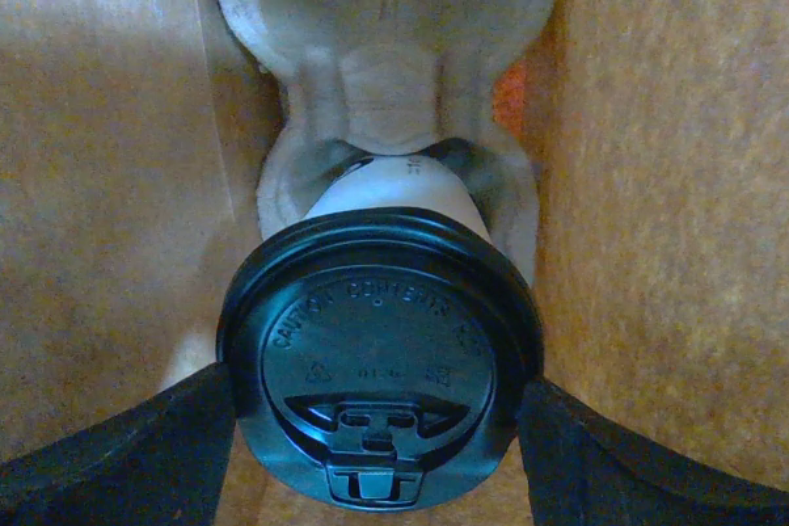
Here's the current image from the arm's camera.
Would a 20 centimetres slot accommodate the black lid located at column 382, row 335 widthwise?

yep

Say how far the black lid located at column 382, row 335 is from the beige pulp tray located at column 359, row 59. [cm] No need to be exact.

15

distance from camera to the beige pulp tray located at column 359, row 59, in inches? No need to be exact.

9

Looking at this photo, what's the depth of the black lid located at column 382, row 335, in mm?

135

